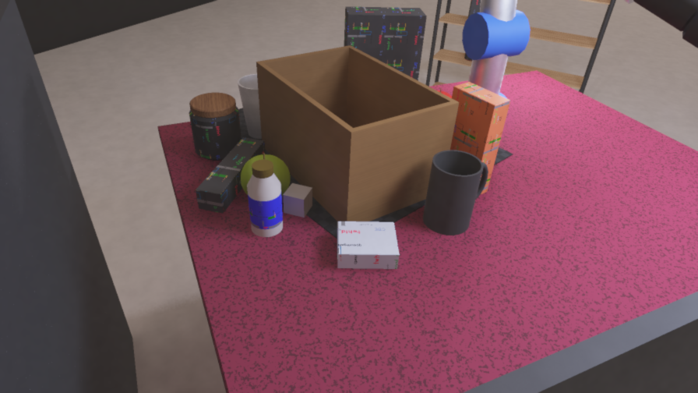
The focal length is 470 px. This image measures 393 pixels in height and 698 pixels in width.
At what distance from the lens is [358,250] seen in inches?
25.74

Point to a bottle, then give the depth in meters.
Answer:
(265, 200), 0.675 meters

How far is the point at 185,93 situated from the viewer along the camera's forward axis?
8.467ft

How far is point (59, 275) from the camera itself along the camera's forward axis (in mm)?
666

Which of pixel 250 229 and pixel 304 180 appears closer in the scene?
pixel 250 229

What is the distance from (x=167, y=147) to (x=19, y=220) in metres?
0.393

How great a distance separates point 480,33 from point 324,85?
0.344 m

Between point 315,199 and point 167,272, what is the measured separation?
35.33 inches

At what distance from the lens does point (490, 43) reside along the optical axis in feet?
3.151

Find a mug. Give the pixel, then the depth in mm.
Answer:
[453, 191], 688 mm

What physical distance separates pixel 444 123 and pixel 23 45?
69.2 cm

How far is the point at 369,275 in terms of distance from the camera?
0.658m

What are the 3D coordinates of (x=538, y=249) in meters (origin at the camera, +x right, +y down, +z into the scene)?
(0.288, 0.081, 0.718)

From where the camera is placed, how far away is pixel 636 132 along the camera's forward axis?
105.7 centimetres

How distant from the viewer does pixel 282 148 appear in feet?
2.784

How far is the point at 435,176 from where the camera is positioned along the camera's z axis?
0.696 meters

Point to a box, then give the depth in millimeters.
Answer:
(367, 245), 664 millimeters

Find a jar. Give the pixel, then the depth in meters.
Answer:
(214, 125), 0.832 meters

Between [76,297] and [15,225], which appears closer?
[15,225]

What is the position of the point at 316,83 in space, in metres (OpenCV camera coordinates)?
(-0.063, -0.219, 0.916)
